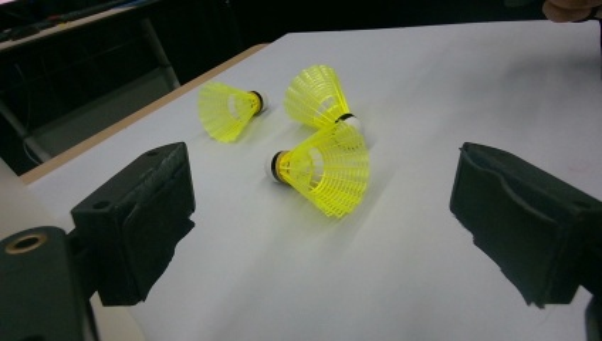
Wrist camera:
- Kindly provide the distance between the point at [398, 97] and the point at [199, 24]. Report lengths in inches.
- approx. 73.4 inches
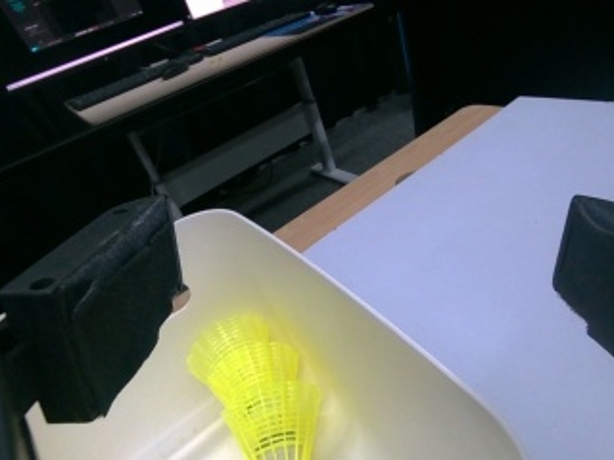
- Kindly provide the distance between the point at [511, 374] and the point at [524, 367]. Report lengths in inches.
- approx. 0.4 inches
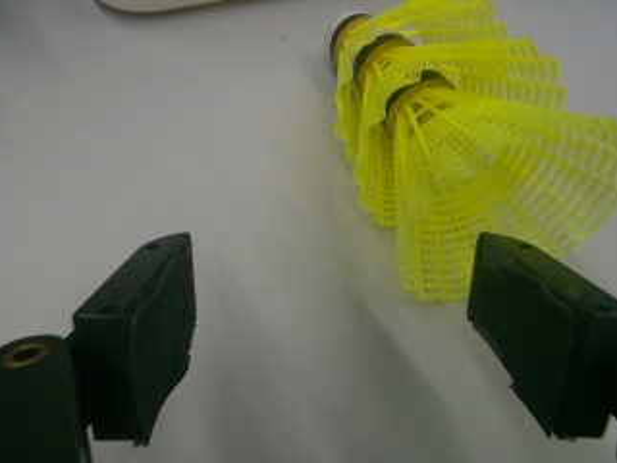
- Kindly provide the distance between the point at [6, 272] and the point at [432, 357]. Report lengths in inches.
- approx. 5.1 inches
